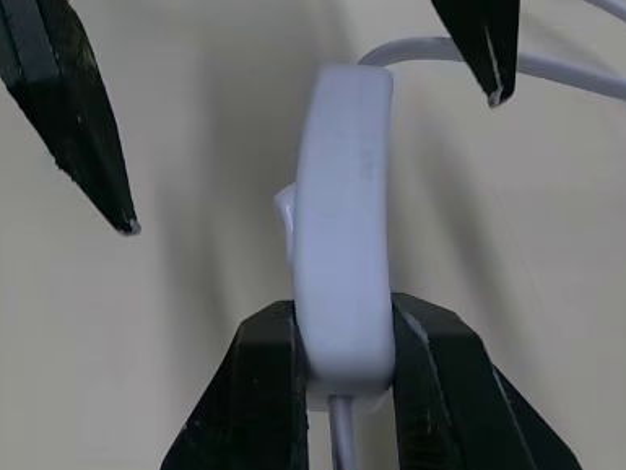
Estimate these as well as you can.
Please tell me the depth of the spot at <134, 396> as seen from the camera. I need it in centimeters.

Close to 18.5 cm.

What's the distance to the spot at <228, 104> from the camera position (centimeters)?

It's roughly 25.1 cm from the lens.

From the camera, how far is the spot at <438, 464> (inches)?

Its depth is about 2.6 in.

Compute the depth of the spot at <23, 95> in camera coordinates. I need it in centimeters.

10.5 cm or so.

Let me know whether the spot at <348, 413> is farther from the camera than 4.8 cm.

Yes.

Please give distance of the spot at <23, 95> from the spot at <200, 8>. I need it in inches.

Somewhere around 7.6 in.

